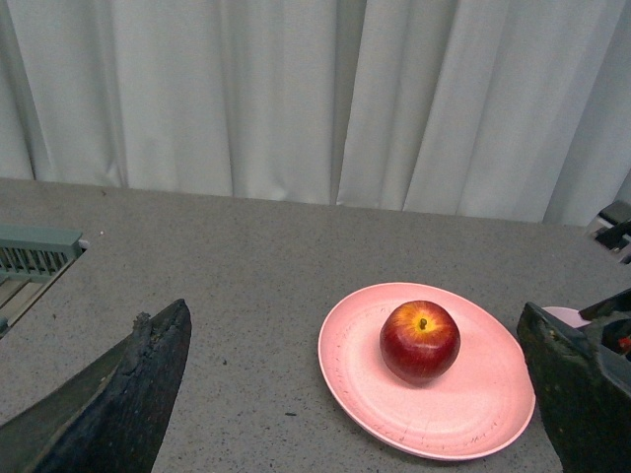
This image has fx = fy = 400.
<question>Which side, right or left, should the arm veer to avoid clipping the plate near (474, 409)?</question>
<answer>left</answer>
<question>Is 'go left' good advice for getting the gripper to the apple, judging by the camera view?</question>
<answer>no</answer>
